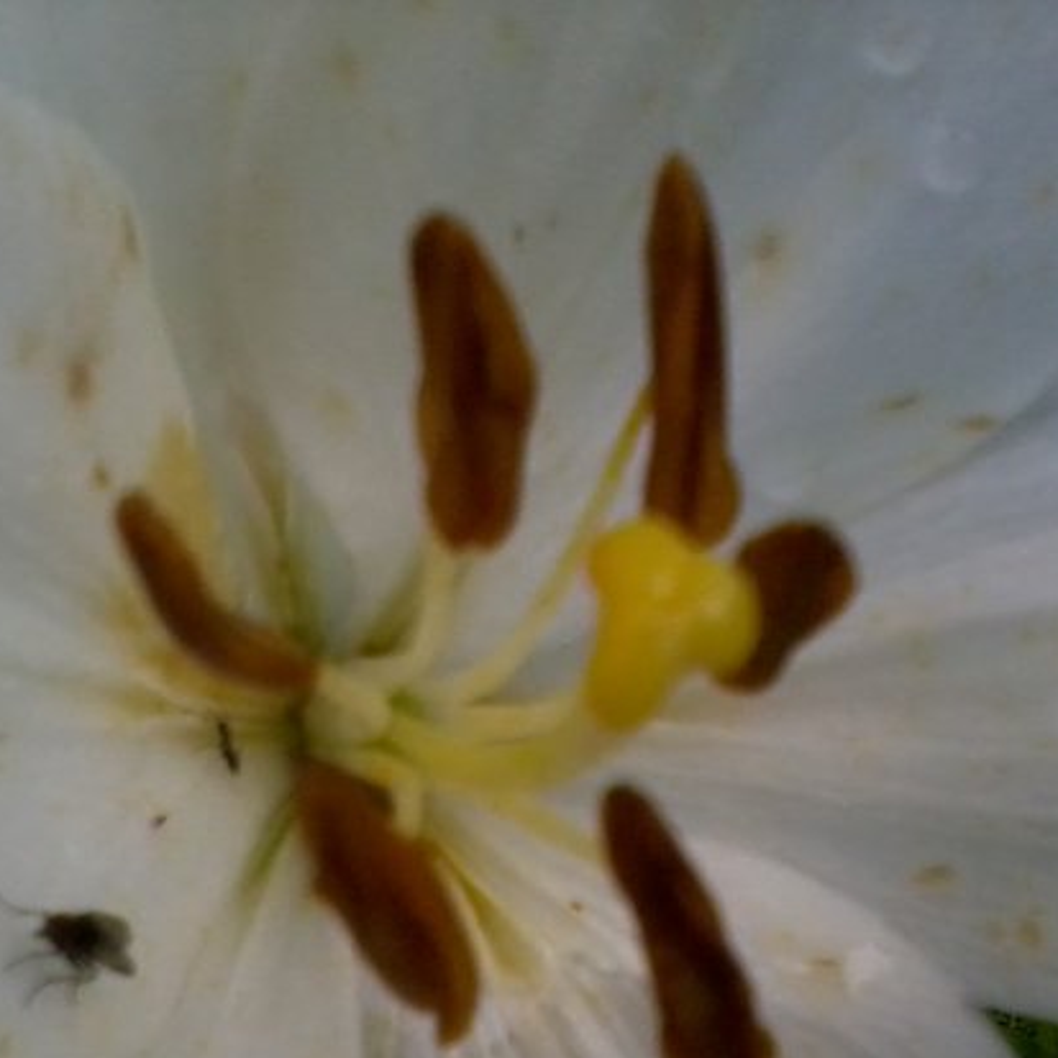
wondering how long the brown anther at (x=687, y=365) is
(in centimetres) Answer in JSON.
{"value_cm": 1.9}
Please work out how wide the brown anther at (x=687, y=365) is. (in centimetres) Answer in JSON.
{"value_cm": 0.3}
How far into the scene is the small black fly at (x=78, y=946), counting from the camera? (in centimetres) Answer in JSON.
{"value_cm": 19.4}
